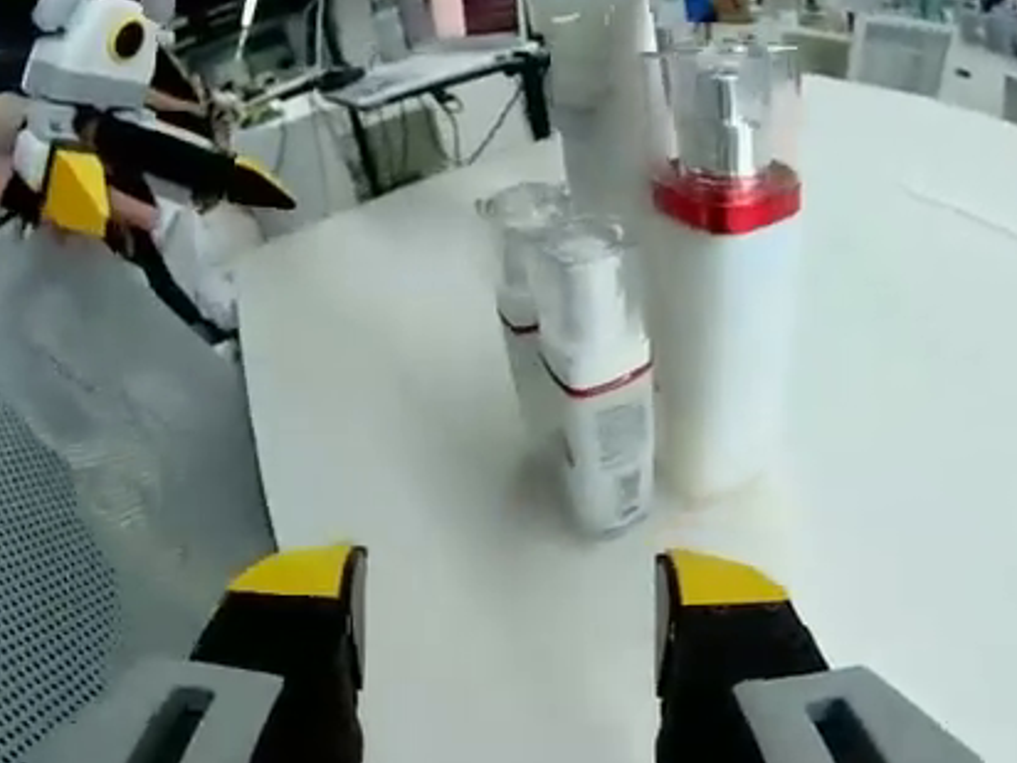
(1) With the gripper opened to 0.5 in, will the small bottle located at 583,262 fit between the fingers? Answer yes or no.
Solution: No.
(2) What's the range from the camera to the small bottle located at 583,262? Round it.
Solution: About 14 cm.
